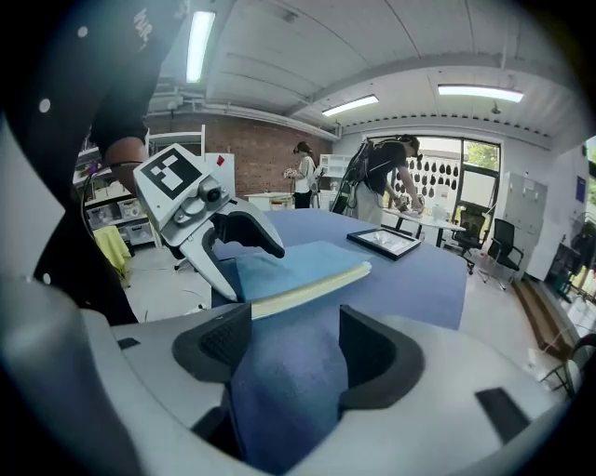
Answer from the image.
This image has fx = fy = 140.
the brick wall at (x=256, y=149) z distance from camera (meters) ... 3.1
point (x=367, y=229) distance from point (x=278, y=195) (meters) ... 2.5
